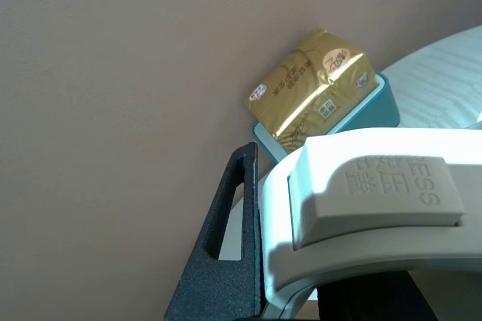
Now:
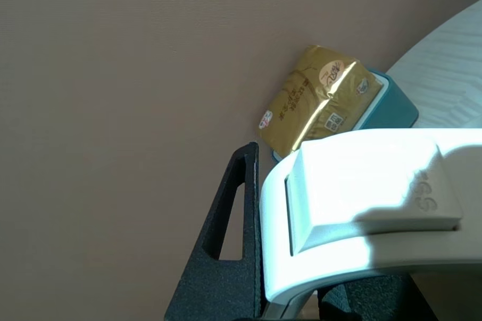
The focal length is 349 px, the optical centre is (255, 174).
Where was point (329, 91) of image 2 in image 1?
[330, 76]
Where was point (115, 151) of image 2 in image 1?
[98, 88]
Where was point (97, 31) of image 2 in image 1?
out of view
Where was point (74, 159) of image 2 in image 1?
[52, 86]
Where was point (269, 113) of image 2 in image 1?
[263, 87]
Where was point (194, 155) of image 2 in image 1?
[180, 112]
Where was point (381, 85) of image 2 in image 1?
[377, 84]
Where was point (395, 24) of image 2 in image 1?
[395, 30]
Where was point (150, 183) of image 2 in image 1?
[128, 131]
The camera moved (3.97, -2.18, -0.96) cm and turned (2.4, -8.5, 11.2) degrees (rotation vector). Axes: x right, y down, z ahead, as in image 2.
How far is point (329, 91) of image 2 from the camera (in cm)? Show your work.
Same point in image 1: (330, 76)
Lens distortion: small
With the camera's turn undone = (330, 76) rotated by (-2.4, 8.5, -11.2) degrees = (365, 70)
Shift in x = 365 - 329 = 36 px
Pixels from centre = 365 - 255 = 110 px
Depth = (focal length · move right - pixels from centre · move ahead) / shift = (349 · 3.97 - 110 · (-0.96)) / 36 = (1385.53 - (-105.6)) / 36 = 1491.13 / 36 = 41.4 cm
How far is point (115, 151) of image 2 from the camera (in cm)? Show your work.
Same point in image 1: (98, 88)
Lens distortion: small
With the camera's turn undone = (98, 88) rotated by (-2.4, 8.5, -11.2) degrees = (146, 133)
Shift in x = 146 - 115 = 31 px
Pixels from centre = 146 - 255 = -109 px
Depth = (focal length · move right - pixels from centre · move ahead) / shift = (349 · 3.97 - (-109) · (-0.96)) / 31 = (1385.53 - 104.64) / 31 = 1280.89 / 31 = 41.3 cm
